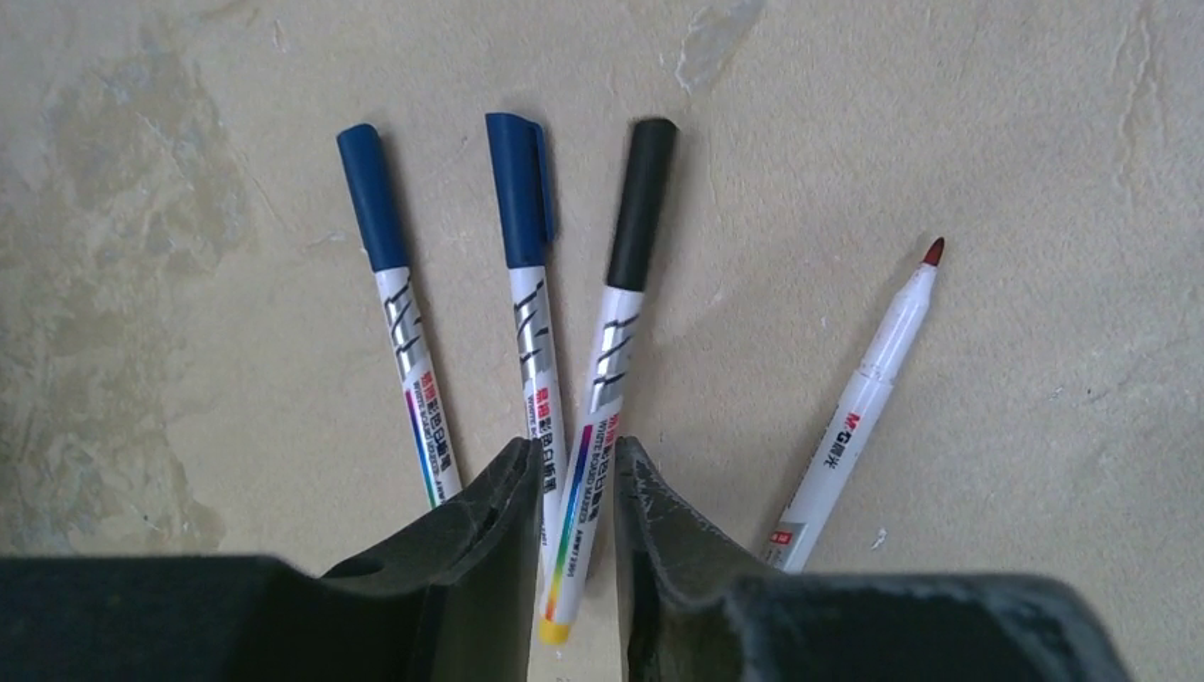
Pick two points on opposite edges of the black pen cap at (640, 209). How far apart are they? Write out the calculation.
True size ≈ 4.2 cm
Edge pixels: (627, 288), (656, 118)
Apparent size = √((656 − 627)² + (288 − 118)²) = 172 px
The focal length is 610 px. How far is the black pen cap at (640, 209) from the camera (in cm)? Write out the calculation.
Depth = focal length × true size / apparent size = 610 × 4.2 / 172 = 14.9 cm
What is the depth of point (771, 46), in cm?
15.0
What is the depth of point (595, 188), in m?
0.167
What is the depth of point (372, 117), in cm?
18.3
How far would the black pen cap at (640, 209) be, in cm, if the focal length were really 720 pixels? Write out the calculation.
Depth = focal length × true size / apparent size = 720 × 4.2 / 172 = 17.6 cm
